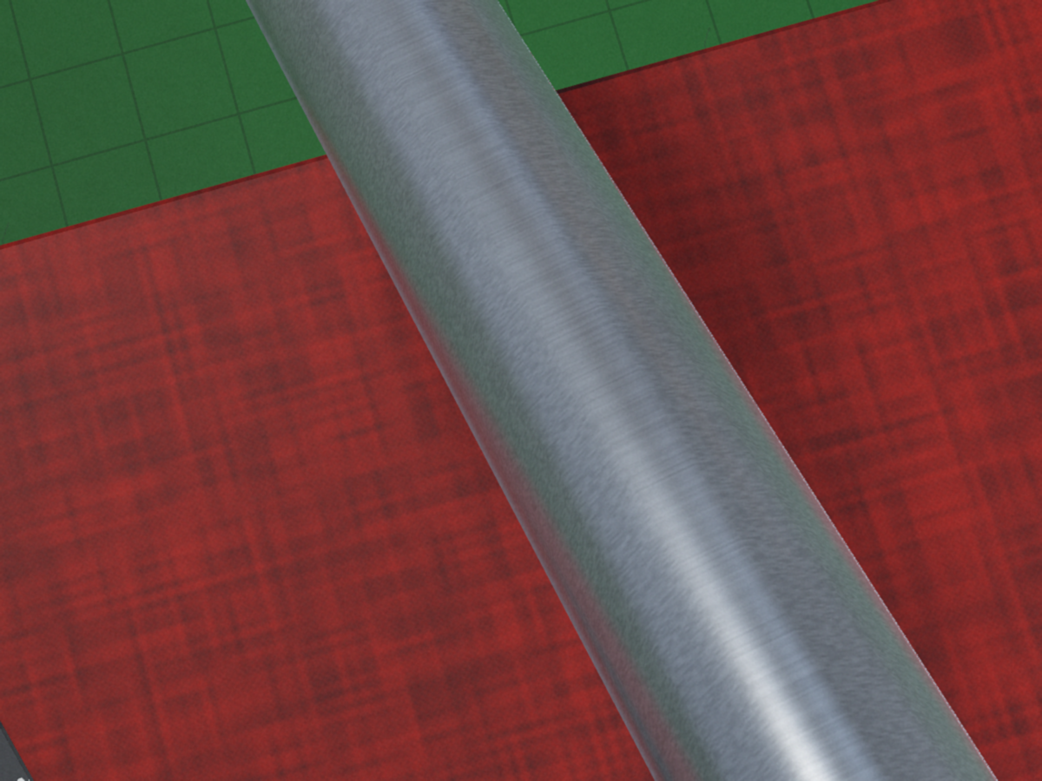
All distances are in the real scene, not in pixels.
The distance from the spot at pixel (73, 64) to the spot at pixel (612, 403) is 109.4 centimeters.
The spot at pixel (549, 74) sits 155.1 centimeters from the camera.
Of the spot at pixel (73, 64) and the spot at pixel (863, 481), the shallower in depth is the spot at pixel (863, 481).
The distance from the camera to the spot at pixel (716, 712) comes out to 46.1 centimeters.
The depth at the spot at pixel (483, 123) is 56.7 centimeters.
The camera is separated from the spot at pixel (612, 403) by 50.8 centimeters.
